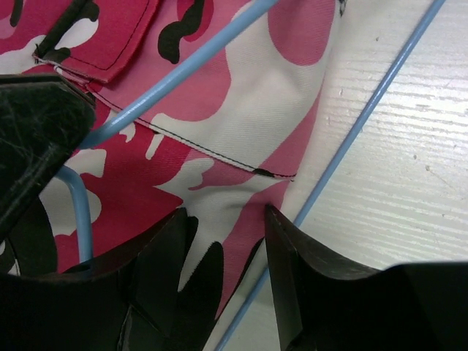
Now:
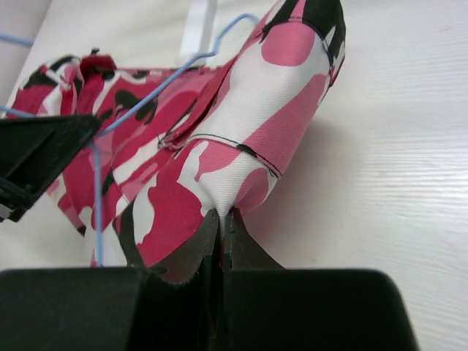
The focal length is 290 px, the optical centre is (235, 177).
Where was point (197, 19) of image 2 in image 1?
out of view
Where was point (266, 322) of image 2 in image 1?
on the gripper
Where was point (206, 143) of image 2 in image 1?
moved
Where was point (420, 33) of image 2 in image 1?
out of view
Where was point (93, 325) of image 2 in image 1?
on the gripper
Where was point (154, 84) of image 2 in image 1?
out of view
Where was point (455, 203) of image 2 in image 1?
out of view
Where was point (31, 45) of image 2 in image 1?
out of view
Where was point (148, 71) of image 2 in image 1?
out of view
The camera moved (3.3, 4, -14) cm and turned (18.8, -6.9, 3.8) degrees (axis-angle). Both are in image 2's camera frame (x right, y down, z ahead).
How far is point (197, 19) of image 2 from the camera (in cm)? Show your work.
Same point in image 1: out of view, so can't triangulate
Estimated depth: about 37.6 cm
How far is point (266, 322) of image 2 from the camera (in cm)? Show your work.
Same point in image 1: it moves with the camera, so can't triangulate
Estimated depth: about 3.0 cm
